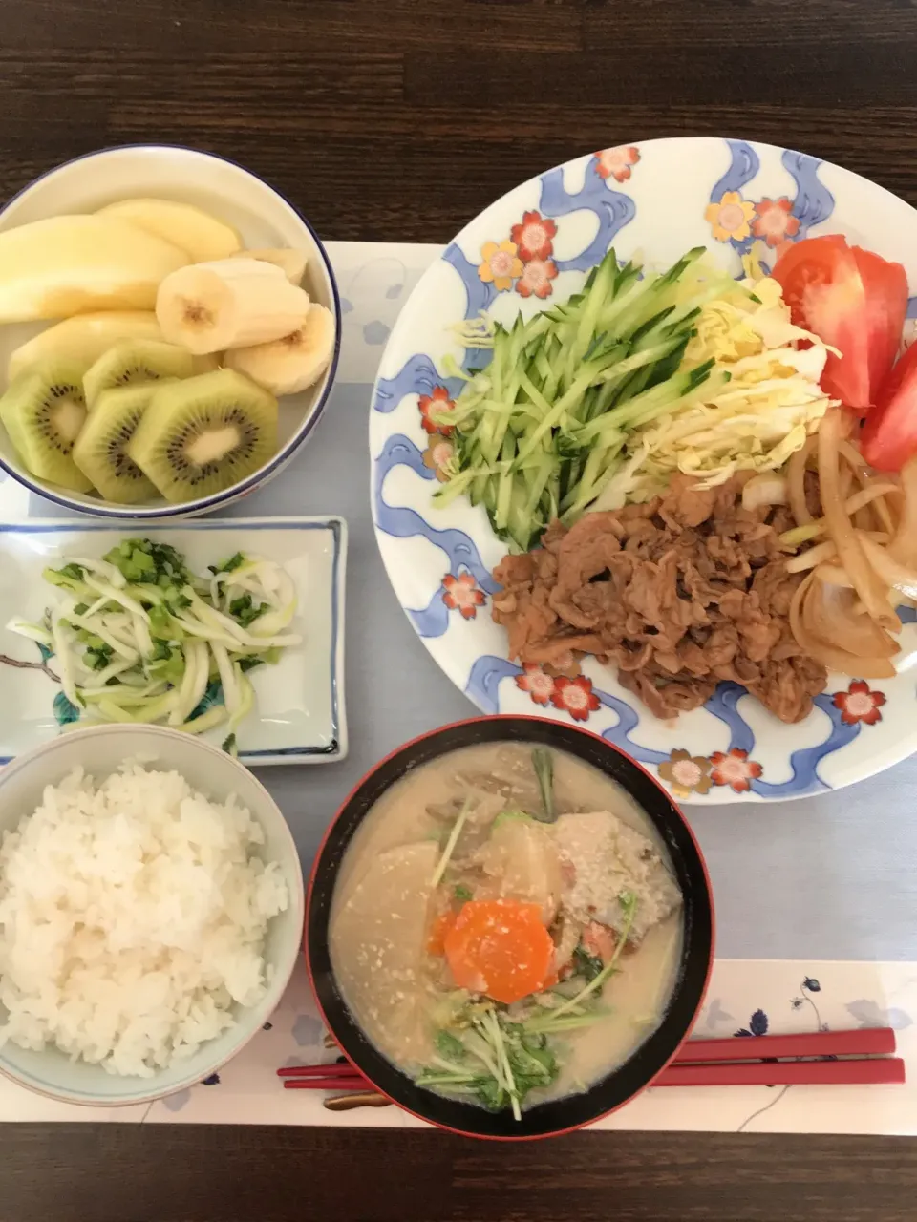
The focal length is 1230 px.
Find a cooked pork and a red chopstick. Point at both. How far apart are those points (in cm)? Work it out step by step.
Cooked pork: pixel (667, 600), depth ~ 40.1 cm
Red chopstick: pixel (718, 1061), depth ~ 40.5 cm
Offset in the image plane ~ 15.2 cm
Depth offset = 40.5 - 40.1 = 0.4 cm
Straight-line distance = sqrt(offset in the image plane**2 + depth offset**2) = sqrt(15.2**2 + 0.4**2) = 15.2 cm
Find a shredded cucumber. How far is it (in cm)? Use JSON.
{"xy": [576, 391], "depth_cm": 42.4}
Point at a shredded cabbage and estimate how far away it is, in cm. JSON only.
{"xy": [738, 407], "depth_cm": 42.2}
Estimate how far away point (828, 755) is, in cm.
40.9
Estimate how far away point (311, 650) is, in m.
0.426
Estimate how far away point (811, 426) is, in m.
0.424
